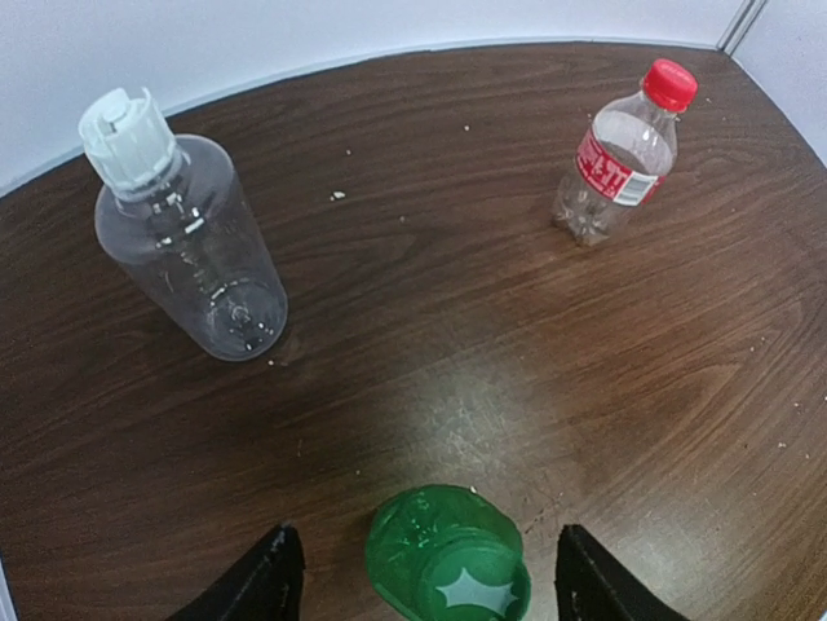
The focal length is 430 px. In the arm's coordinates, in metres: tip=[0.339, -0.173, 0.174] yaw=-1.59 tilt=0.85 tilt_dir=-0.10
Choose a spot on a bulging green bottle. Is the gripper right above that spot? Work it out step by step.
Bulging green bottle: at (474, 562)
Going straight down, the gripper lands at: (402, 523)
Error right in the image ≈ 0.014 m
Error up in the image ≈ -0.006 m
Image right, in the arm's axes = (cos(yaw), sin(yaw)) = (cos(-1.59), sin(-1.59)) = (-0.019, -1.000)
Image up, in the arm's axes = (-sin(yaw), cos(yaw)) = (1.000, -0.019)
Move = error right × image right + error up × image up = 0.014 × (-0.019, -1.000) + (-0.006) × (1.000, -0.019) = (-0.006, -0.014) m
New position = tip + move = (0.339, -0.173) + (-0.006, -0.014) = (0.333, -0.187) m
Length of the move = √((-0.006)² + (-0.014)²) = 0.015 m
Lined up (within 0.02 m)? 0.015 < 0.02, so yes
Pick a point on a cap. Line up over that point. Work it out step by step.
Cap: at (127, 136)
Going straight down, the gripper lands at: (402, 523)
Error right in the image ≈ -0.104 m
Error up in the image ≈ 0.112 m
Image right, in the arm's axes = (cos(yaw), sin(yaw)) = (cos(-1.59), sin(-1.59)) = (-0.019, -1.000)
Image up, in the arm's axes = (-sin(yaw), cos(yaw)) = (1.000, -0.019)
Move = error right × image right + error up × image up = -0.104 × (-0.019, -1.000) + 0.112 × (1.000, -0.019) = (0.114, 0.102) m
New position = tip + move = (0.339, -0.173) + (0.114, 0.102) = (0.453, -0.071) m
Length of the move = √(0.114² + 0.102²) = 0.153 m
Lined up already (within 0.02 m)? 0.153 ≥ 0.02, so no
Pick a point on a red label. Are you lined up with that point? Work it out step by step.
Red label: at (613, 180)
Going straight down, the gripper lands at: (402, 523)
Error right in the image ≈ 0.127 m
Error up in the image ≈ 0.200 m
Image right, in the arm's axes = (cos(yaw), sin(yaw)) = (cos(-1.59), sin(-1.59)) = (-0.019, -1.000)
Image up, in the arm's axes = (-sin(yaw), cos(yaw)) = (1.000, -0.019)
Move = error right × image right + error up × image up = 0.127 × (-0.019, -1.000) + 0.200 × (1.000, -0.019) = (0.198, -0.131) m
New position = tip + move = (0.339, -0.173) + (0.198, -0.131) = (0.537, -0.304) m
Length of the move = √(0.198² + (-0.131)²) = 0.237 m
Lined up (within 0.02 m)? 0.237 ≥ 0.02, so no
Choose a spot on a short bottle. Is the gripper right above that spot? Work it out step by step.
Short bottle: at (176, 225)
Going straight down, the gripper lands at: (402, 523)
Error right in the image ≈ -0.097 m
Error up in the image ≈ 0.104 m
Image right, in the arm's axes = (cos(yaw), sin(yaw)) = (cos(-1.59), sin(-1.59)) = (-0.019, -1.000)
Image up, in the arm's axes = (-sin(yaw), cos(yaw)) = (1.000, -0.019)
Move = error right × image right + error up × image up = -0.097 × (-0.019, -1.000) + 0.104 × (1.000, -0.019) = (0.106, 0.095) m
New position = tip + move = (0.339, -0.173) + (0.106, 0.095) = (0.445, -0.078) m
Length of the move = √(0.106² + 0.095²) = 0.142 m
Lined up (within 0.02 m)? 0.142 ≥ 0.02, so no
